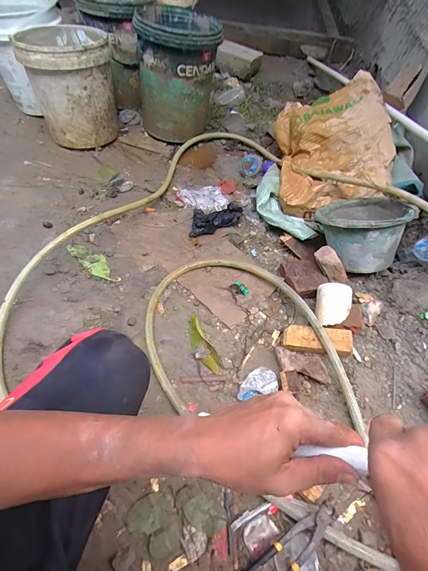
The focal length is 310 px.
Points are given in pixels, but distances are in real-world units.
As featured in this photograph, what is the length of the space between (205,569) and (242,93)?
5.724ft

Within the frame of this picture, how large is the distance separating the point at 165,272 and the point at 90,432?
0.645 metres

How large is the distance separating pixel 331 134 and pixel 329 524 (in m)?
1.115

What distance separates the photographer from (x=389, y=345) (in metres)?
0.756

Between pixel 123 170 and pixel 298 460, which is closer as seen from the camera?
pixel 298 460

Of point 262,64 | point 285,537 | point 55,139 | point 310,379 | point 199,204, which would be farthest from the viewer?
point 262,64

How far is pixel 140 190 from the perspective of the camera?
1122 millimetres

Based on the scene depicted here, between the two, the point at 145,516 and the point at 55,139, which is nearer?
the point at 145,516

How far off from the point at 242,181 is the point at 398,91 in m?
0.768

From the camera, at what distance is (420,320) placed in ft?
2.540

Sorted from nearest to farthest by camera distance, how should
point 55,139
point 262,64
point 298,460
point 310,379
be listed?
1. point 298,460
2. point 310,379
3. point 55,139
4. point 262,64

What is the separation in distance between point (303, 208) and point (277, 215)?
0.092m

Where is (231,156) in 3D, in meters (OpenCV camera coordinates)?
(0.073, -0.540, 1.307)

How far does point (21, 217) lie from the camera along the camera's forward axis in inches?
39.27

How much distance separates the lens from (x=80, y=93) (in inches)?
41.85

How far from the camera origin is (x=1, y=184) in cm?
110.7

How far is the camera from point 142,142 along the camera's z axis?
1.302 meters

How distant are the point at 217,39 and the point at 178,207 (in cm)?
57.4

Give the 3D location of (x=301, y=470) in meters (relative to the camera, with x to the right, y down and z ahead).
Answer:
(0.073, 0.154, 0.260)

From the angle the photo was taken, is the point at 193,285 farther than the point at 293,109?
No

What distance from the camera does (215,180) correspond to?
3.964 ft

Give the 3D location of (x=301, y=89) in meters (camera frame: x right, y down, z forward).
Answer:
(0.495, -1.111, 1.770)

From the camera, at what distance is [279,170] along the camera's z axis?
3.739 ft
